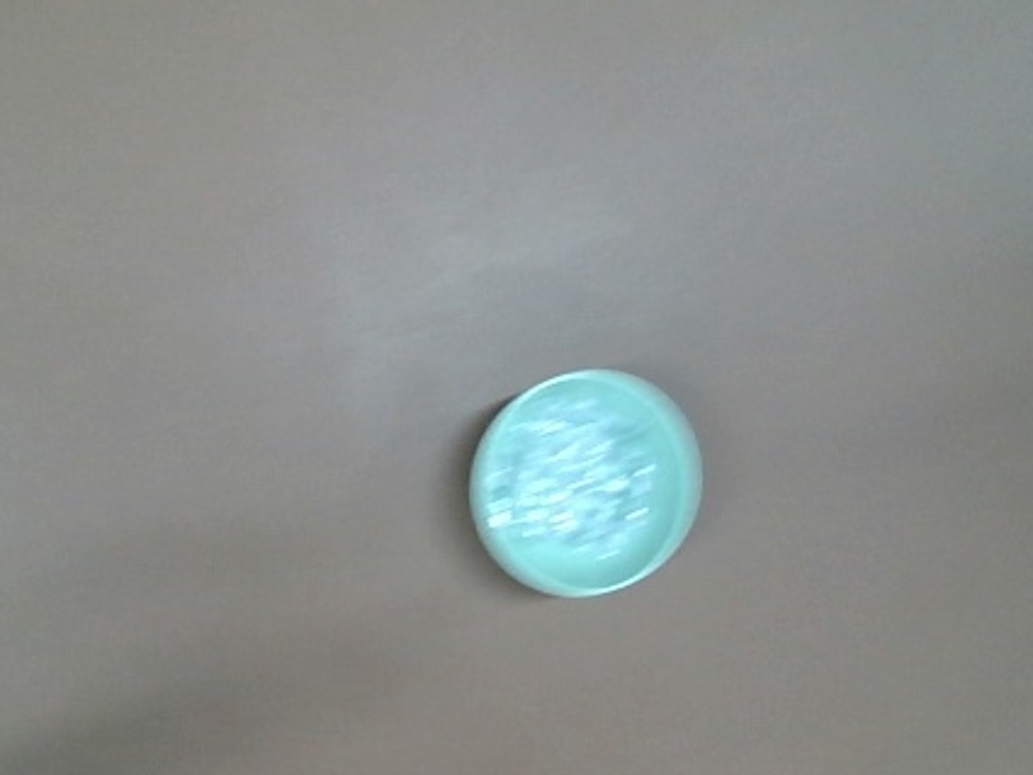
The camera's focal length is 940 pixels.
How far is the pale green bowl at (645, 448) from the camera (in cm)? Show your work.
Actual size ≈ 14.3 cm
Opposite edges: (475, 520), (696, 447)
Size in pixels = √((696 − 475)² + (520 − 447)²) = 233 px
Depth = focal length × actual size ÷ size in pixels = 940 × 14.3 ÷ 233 = 57.7 cm
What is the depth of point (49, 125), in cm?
55.3
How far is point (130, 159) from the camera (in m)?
0.561
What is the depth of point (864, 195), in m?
0.634
